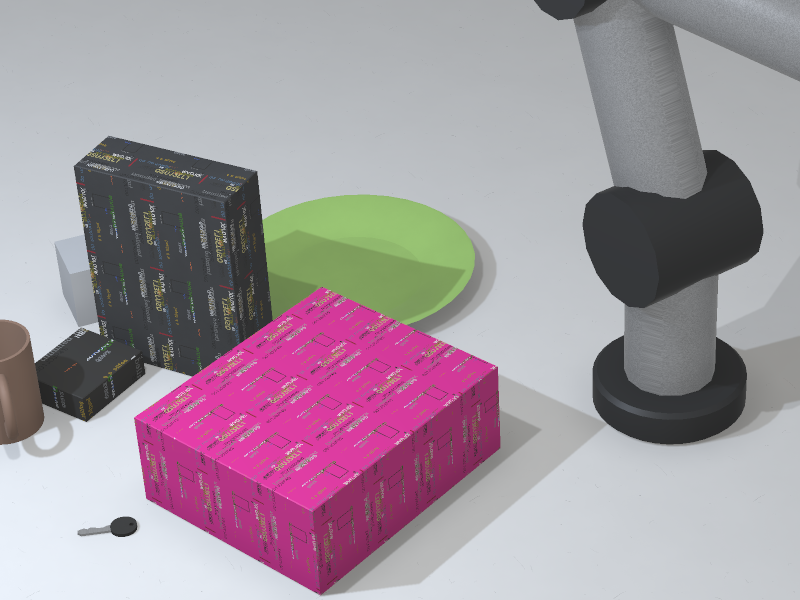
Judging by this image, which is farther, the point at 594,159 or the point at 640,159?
the point at 594,159

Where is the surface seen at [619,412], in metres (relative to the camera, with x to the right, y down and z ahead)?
(0.195, 0.100, 2.009)

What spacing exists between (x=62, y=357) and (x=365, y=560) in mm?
392

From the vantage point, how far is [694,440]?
2004 mm

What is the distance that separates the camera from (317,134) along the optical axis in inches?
97.49

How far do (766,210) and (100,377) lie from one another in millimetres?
705

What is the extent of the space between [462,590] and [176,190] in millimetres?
440

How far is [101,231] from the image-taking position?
2.076 m

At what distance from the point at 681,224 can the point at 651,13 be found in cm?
17.8

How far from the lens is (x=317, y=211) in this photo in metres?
2.318

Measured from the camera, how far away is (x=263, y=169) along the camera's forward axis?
2423 mm

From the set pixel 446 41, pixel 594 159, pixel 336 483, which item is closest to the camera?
pixel 336 483

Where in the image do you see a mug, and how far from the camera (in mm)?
[18,385], 2030 mm

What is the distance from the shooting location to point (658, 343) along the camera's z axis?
6.492 feet

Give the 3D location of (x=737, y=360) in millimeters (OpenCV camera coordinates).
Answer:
(305, 55, 2047)

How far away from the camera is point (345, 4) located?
107.10 inches

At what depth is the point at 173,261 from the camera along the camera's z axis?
2.053 meters

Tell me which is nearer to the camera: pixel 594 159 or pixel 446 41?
pixel 594 159
